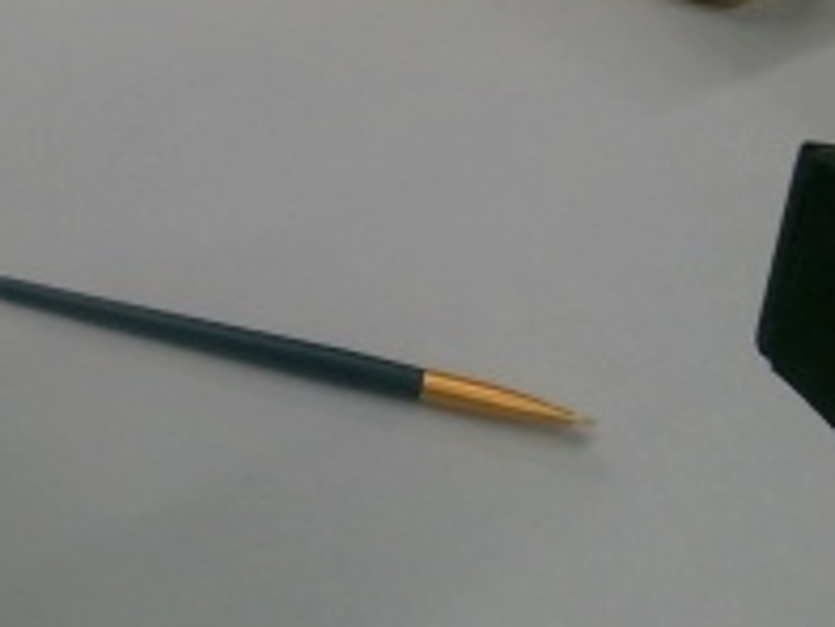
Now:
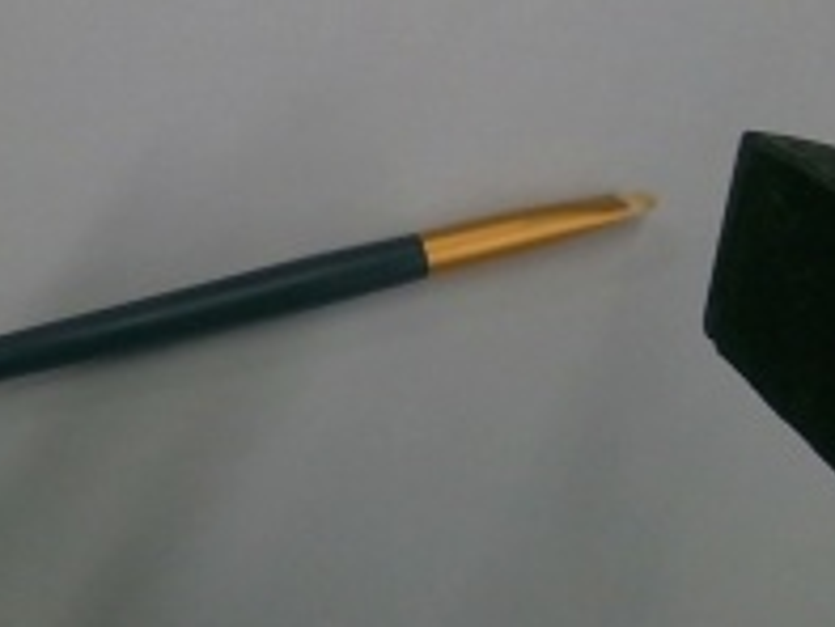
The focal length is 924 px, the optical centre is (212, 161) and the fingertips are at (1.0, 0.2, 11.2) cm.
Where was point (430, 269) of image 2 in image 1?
[421, 394]
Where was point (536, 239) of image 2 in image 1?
[510, 408]
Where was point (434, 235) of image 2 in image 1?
[430, 373]
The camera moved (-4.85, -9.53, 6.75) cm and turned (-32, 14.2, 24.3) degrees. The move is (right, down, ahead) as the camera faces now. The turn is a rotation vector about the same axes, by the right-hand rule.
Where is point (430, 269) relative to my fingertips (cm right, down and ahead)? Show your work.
In image 1: (421, 394)
Lens distortion: small
With the camera's turn undone = (421, 394) rotated by (32, -14.2, -24.3) degrees = (158, -183)
Shift in y = -183 − 269 = -452 px
Pixels from centre = -183 − 161 = -344 px
Depth = (focal length × move down − pixels from centre × move ahead) ÷ shift = (924 × (-9.53) − (-344) × 6.75) ÷ (-452) = (-8805.72 − (-2322)) ÷ (-452) = -6483.72 ÷ (-452) = 14.3 cm
Right of the camera = (x − centre x) × depth ÷ focal length = (430 − 212) × 14.3 ÷ 924 = 3.4 cm
Down from the camera = (y − centre y) × depth ÷ focal length = (269 − 161) × 14.3 ÷ 924 = 1.7 cm
From the fingertips = (right, down, depth) − fingertips = (3.4, 1.7, 14.3) − (1.0, 0.2, 11.2) = (2.4, 1.5, 3.1) cm
If I closed now, would that point be between the fingertips? no
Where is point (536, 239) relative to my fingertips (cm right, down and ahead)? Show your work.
In image 1: (510, 408)
Lens distortion: small
With the camera's turn undone = (510, 408) rotated by (32, -14.2, -24.3) degrees = (242, -205)
Shift in y = -205 − 239 = -444 px
Pixels from centre = -205 − 161 = -366 px
Depth = (focal length × move down − pixels from centre × move ahead) ÷ shift = (924 × (-9.53) − (-366) × 6.75) ÷ (-444) = (-8805.72 − (-2470.5)) ÷ (-444) = -6335.22 ÷ (-444) = 14.3 cm
Right of the camera = (x − centre x) × depth ÷ focal length = (536 − 212) × 14.3 ÷ 924 = 5.0 cm
Down from the camera = (y − centre y) × depth ÷ focal length = (239 − 161) × 14.3 ÷ 924 = 1.2 cm
From the fingertips = (right, down, depth) − fingertips = (5.0, 1.2, 14.3) − (1.0, 0.2, 11.2) = (4.0, 1.0, 3.1) cm
If I closed now, would that point be between the fingertips? no
